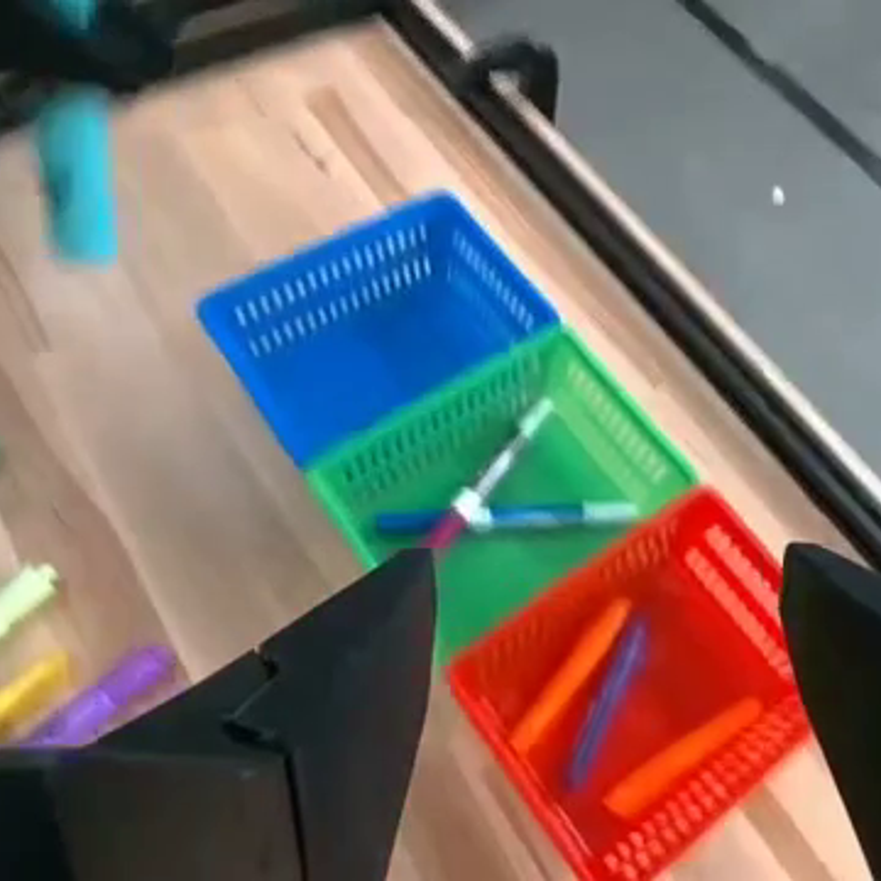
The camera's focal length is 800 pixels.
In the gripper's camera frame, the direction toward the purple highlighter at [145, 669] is down.
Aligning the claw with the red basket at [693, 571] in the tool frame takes 7cm to the right and 15cm down.
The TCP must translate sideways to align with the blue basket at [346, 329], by 12cm to the left.
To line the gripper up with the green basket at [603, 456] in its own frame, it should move 2cm to the right and 10cm down.
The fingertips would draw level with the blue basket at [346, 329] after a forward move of 36cm.
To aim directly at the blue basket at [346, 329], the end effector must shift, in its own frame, down.
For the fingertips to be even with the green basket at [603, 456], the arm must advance 30cm.
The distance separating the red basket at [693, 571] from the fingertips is 31cm.
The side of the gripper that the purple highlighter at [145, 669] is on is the left.
